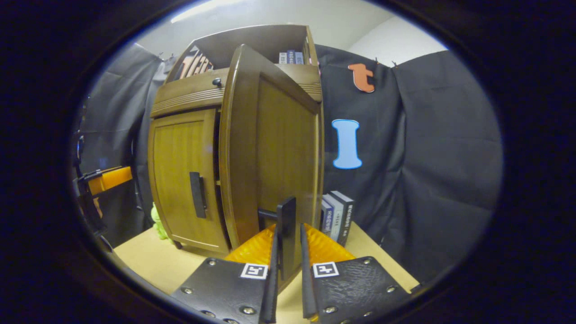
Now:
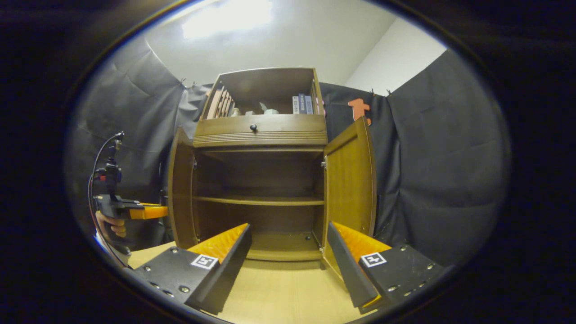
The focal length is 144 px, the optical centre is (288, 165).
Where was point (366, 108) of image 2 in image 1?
[369, 74]
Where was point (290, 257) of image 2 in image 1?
hidden
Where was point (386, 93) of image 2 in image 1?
[391, 65]
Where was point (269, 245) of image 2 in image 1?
hidden
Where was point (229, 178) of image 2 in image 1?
hidden
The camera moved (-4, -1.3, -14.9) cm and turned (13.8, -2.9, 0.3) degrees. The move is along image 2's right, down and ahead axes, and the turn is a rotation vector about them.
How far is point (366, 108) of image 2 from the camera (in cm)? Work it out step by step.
In image 1: (369, 74)
Lens distortion: too large to triangulate
Depth by eye ≈ 93.8 cm
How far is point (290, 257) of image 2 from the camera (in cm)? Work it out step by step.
In image 1: hidden, so can't triangulate
Depth by eye ≈ 46.7 cm
